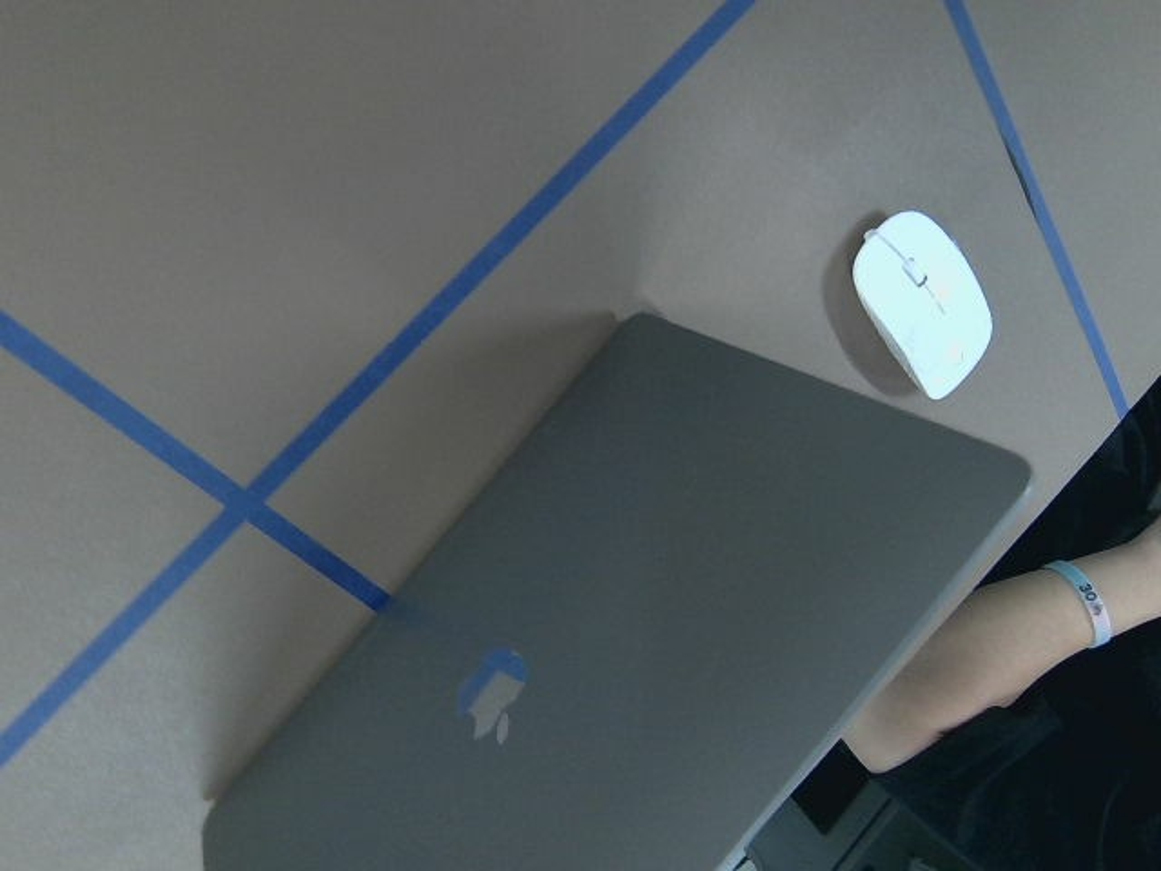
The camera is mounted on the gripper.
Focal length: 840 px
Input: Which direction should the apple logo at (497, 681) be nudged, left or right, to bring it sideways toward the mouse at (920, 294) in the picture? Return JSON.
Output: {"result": "right"}
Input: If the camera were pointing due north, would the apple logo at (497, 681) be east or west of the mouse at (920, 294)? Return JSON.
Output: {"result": "west"}
